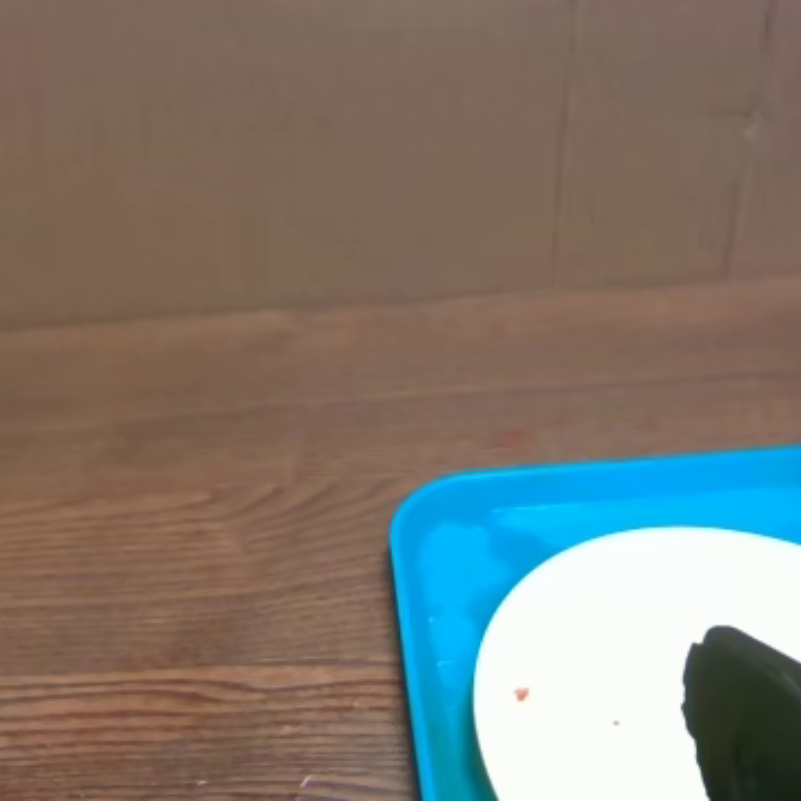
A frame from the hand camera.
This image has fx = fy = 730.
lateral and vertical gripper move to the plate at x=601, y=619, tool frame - 10.6 centimetres to the right, 13.6 centimetres down.
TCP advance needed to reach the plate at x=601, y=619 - 15.4 centimetres.
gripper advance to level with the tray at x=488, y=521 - 22.3 centimetres.
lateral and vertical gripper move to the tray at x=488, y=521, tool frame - 7.2 centimetres to the right, 13.7 centimetres down.
